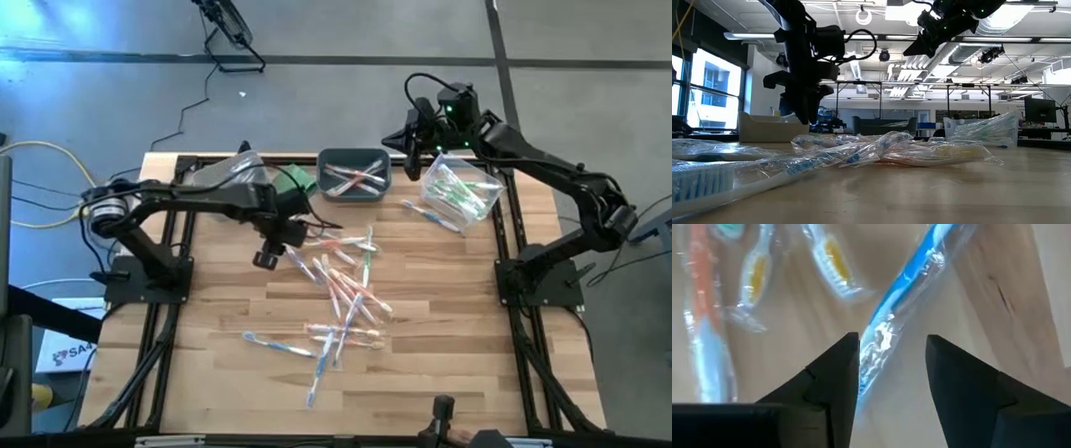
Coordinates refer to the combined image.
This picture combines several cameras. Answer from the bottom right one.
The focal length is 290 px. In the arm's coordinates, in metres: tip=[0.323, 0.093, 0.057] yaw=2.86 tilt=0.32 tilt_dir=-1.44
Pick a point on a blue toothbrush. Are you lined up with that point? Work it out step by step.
Blue toothbrush: at (924, 277)
Where the gripper would land: (899, 332)
Offset right in the picture ~ 0.014 m
Offset up in the picture ~ 0.030 m
Picture right, in the arm's axes = (cos(yaw), sin(yaw)) = (cos(2.86), sin(2.86)) = (-0.961, 0.278)
Picture up, in the arm's axes = (-sin(yaw), cos(yaw)) = (-0.278, -0.961)
Move = offset right * picture right + offset up * picture up = 0.014 * (-0.961, 0.278) + 0.030 * (-0.278, -0.961) = (-0.022, -0.025) m
New position = tip + move = (0.323, 0.093) + (-0.022, -0.025) = (0.301, 0.068) m
Length of the move = sqrt((-0.022)**2 + (-0.025)**2) = 0.033 m
Lined up (within 0.02 m)? 0.033 >= 0.02, so no
